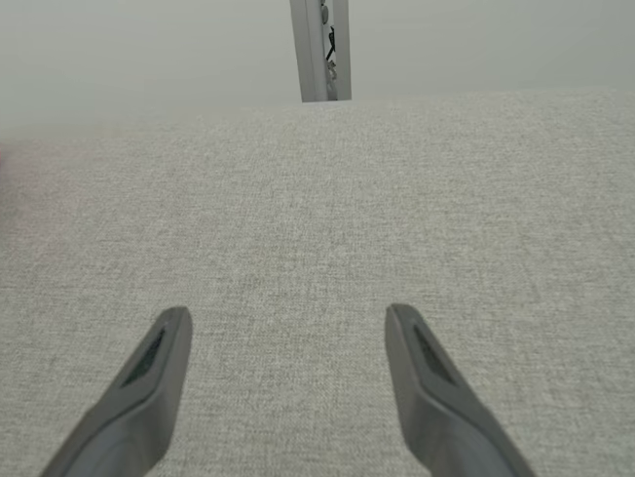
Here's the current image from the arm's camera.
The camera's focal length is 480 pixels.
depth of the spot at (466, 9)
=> 52.6 cm
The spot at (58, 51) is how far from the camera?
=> 57.1 cm
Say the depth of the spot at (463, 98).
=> 31.5 cm
